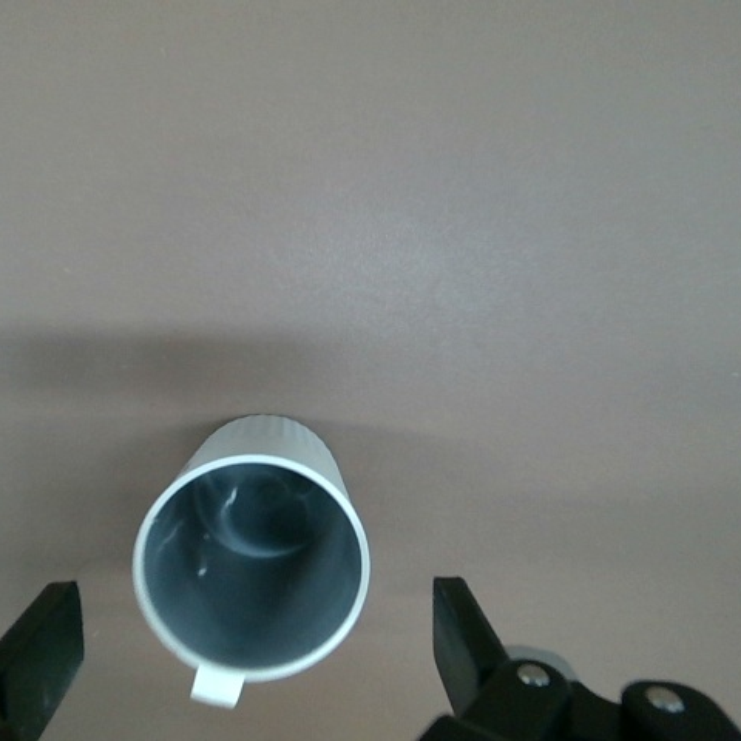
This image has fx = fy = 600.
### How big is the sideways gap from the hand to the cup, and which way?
10 millimetres to the left

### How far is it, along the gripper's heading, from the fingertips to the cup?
112 millimetres

